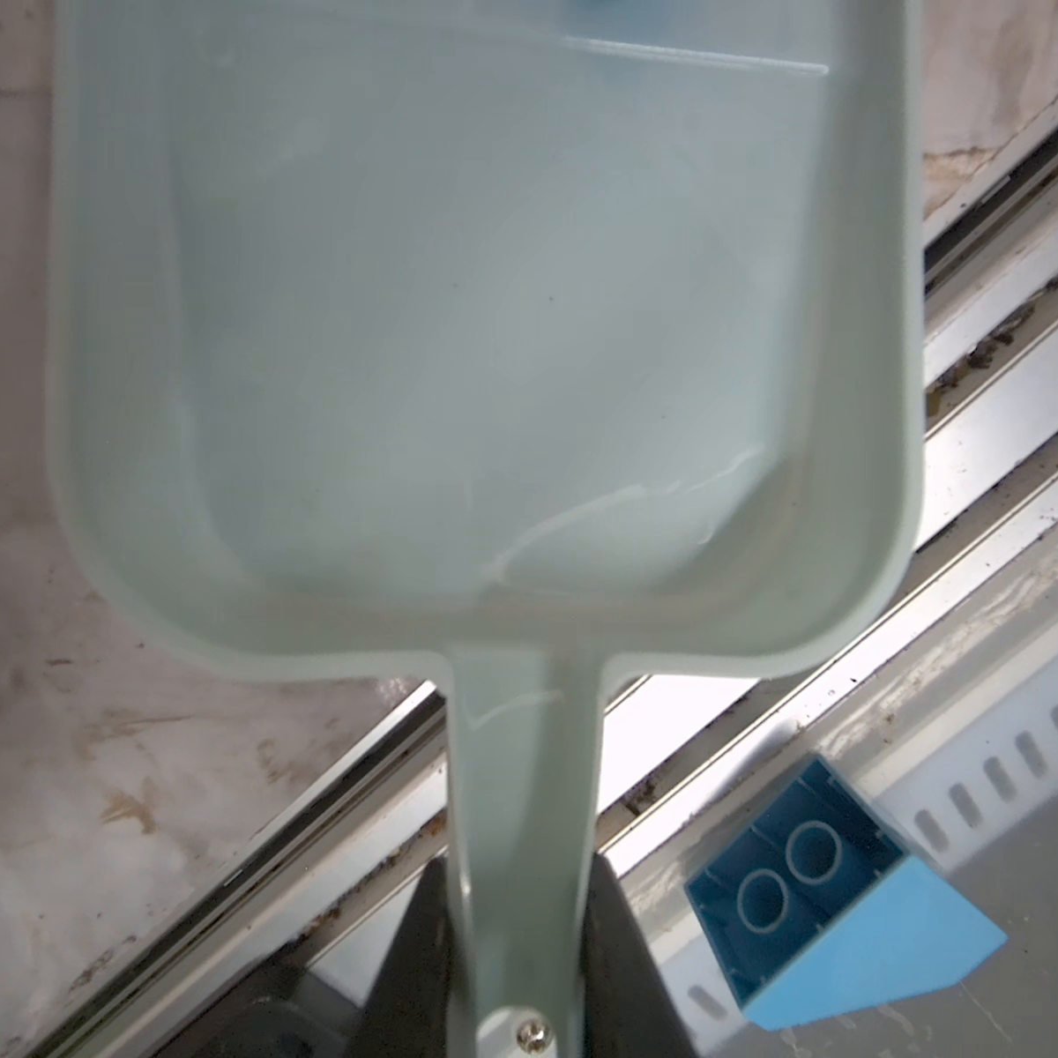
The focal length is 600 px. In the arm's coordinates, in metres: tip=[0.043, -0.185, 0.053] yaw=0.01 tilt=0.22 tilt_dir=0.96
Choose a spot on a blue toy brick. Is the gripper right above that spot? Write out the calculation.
Blue toy brick: pixel (834, 923)
Spot straight below the gripper: (503, 903)
Offset right in the image: about 0.070 m
Offset up in the image: about -0.025 m
Image right, in the arm's axes = (cos(yaw), sin(yaw)) = (cos(0.01), sin(0.01)) = (1.000, 0.010)
Image up, in the arm's axes = (-sin(yaw), cos(yaw)) = (-0.010, 1.000)
Move = offset right * image right + offset up * image up = 0.070 * (1.000, 0.010) + (-0.025) * (-0.010, 1.000) = (0.070, -0.024) m
New position = tip + move = (0.043, -0.185) + (0.070, -0.024) = (0.113, -0.209) m
Distance to move = sqrt(0.070^2 + (-0.024)^2) = 0.074 m
Lined up (within 0.02 m)? 0.074 >= 0.02, so no
